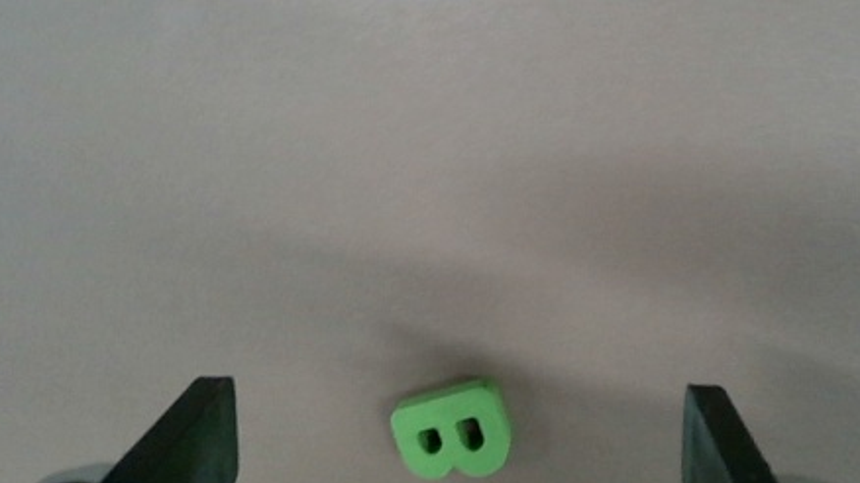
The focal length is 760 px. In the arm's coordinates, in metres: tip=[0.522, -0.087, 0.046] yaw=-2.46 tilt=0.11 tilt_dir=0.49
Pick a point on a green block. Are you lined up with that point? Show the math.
Green block: pixel (448, 429)
Where the gripper would land: (492, 338)
Error right in the picture ≈ -0.013 m
Error up in the picture ≈ -0.026 m
Picture right, in the arm's axes = (cos(yaw), sin(yaw)) = (cos(-2.46), sin(-2.46)) = (-0.777, -0.630)
Picture up, in the arm's axes = (-sin(yaw), cos(yaw)) = (0.630, -0.777)
Move = error right × picture right + error up × picture up = -0.013 × (-0.777, -0.630) + (-0.026) × (0.630, -0.777) = (-0.006, 0.028) m
New position = tip + move = (0.522, -0.087) + (-0.006, 0.028) = (0.516, -0.059) m
Length of the move = √((-0.006)² + 0.028²) = 0.029 m
Lined up (within 0.02 m)? 0.029 ≥ 0.02, so no
